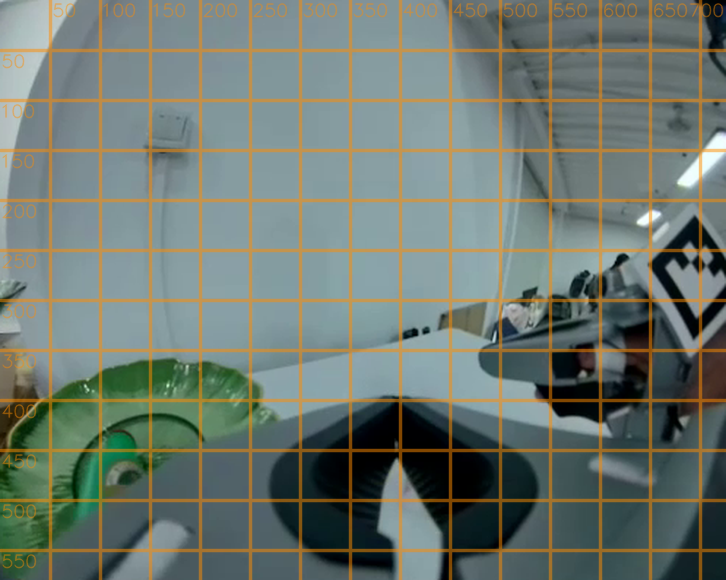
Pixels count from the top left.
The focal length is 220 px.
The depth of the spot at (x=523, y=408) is 13.8 inches.
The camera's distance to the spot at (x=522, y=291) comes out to 110.1 inches.
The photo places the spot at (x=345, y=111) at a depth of 20.8 inches.
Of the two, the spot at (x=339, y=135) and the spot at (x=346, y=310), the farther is the spot at (x=346, y=310).
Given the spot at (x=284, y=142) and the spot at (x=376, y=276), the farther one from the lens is the spot at (x=376, y=276).
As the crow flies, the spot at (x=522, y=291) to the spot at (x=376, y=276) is 122.3 inches.
